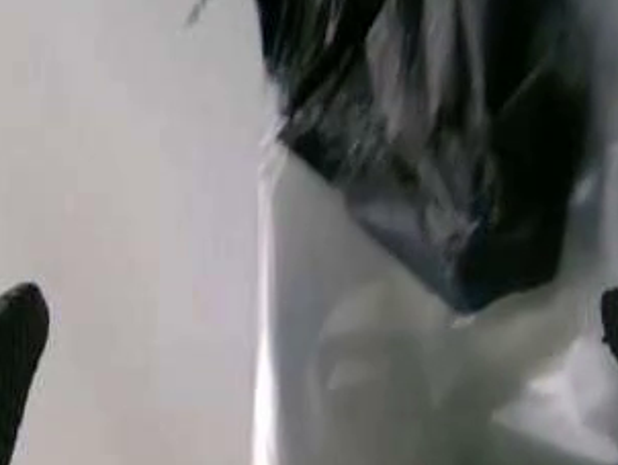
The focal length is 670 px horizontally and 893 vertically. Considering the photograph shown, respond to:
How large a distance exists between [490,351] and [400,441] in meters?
0.032

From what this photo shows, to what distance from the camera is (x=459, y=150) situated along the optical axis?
0.151 m

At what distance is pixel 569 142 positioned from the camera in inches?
5.56

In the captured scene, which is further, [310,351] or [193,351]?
[193,351]

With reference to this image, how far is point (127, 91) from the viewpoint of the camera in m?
0.290

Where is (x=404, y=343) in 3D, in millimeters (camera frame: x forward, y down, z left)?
(186, 23, -26)

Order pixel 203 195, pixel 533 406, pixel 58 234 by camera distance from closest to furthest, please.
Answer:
pixel 533 406
pixel 203 195
pixel 58 234

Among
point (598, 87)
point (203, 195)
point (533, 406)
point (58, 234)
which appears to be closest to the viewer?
point (598, 87)

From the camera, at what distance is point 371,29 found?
0.152 metres

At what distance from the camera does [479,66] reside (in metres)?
0.142

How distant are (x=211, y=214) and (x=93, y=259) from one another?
11.3 centimetres

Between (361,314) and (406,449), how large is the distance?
1.26 inches

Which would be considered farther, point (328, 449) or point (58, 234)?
point (58, 234)

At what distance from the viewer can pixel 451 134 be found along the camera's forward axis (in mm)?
151

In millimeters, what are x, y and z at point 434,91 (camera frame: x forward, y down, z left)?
(149, -23, -27)

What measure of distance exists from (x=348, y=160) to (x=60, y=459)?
0.407 metres

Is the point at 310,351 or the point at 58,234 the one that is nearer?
the point at 310,351

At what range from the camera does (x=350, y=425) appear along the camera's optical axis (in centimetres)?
18.7

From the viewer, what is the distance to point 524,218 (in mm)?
149

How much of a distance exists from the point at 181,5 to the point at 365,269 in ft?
0.382

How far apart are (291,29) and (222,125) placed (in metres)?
0.100

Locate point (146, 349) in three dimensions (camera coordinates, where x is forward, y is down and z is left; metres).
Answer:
(0.354, 0.048, 0.089)

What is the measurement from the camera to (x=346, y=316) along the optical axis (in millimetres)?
186
